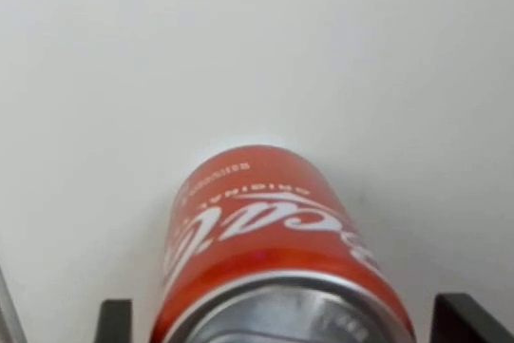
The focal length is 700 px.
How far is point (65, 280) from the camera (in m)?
0.25
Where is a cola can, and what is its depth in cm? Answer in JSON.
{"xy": [282, 339], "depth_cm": 14.2}
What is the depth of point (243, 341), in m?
0.14
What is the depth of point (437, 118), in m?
0.22
